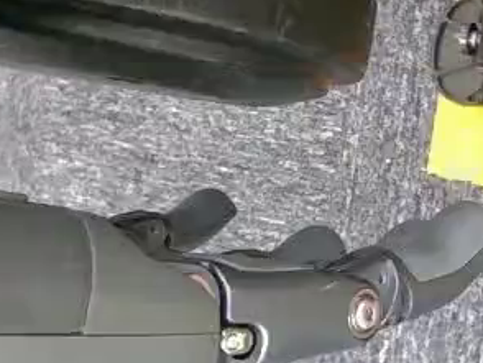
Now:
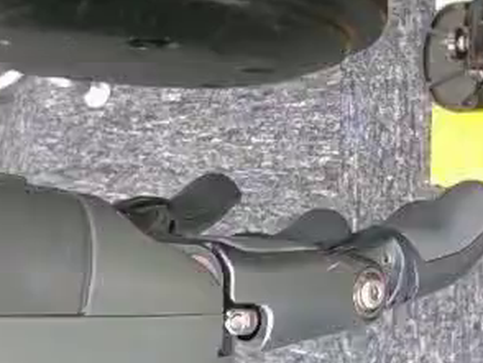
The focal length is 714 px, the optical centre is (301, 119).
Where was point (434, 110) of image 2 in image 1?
[440, 100]
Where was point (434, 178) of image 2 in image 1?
[431, 167]
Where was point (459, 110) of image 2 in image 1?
[463, 104]
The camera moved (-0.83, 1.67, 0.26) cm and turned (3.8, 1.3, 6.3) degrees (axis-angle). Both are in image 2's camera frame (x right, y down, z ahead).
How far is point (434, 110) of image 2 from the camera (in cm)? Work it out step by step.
Same point in image 1: (440, 100)
Lens distortion: small
Without the rotation = (440, 100) rotated by (-3.8, -1.3, -6.3) degrees = (423, 133)
Parallax in y = 133 - 110 = 23 px
Pixels from centre = 133 - 119 = 14 px
Depth = (focal length * move down - pixels from centre * move ahead) / parallax = (714 * 1.67 - 14 * 0.26) / 23 = (1192.38 - 3.64) / 23 = 1188.74 / 23 = 51.7 cm
